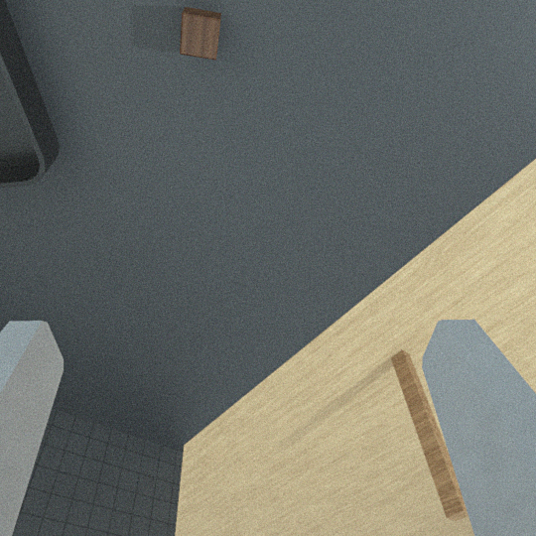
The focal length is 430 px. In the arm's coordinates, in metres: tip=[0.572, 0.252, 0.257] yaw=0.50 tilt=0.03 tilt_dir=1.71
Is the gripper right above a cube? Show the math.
Cube: at (200, 33)
Spot straight below the gripper: (238, 45)
Gap right in the picture ≈ -0.028 m
Gap up in the picture ≈ 0.013 m
Picture right, in the arm's axes = (cos(yaw), sin(yaw)) = (cos(0.50), sin(0.50)) = (0.878, 0.479)
Picture up, in the arm's axes = (-sin(yaw), cos(yaw)) = (-0.479, 0.878)
Move = gap right · picture right + gap up · picture up = -0.028 · (0.878, 0.479) + 0.013 · (-0.479, 0.878) = (-0.031, -0.002) m
Goal = tip + move = (0.572, 0.252) + (-0.031, -0.002) = (0.541, 0.250) m
Length of the move = √((-0.031)² + (-0.002)²) = 0.031 m
Lined up (within 0.02 m)? 0.031 ≥ 0.02, so no
